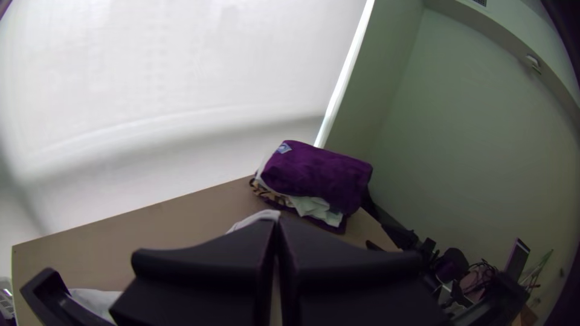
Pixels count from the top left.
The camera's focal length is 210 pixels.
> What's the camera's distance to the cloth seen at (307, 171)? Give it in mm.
around 555 mm
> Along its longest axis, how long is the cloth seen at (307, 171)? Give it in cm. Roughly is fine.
around 29 cm
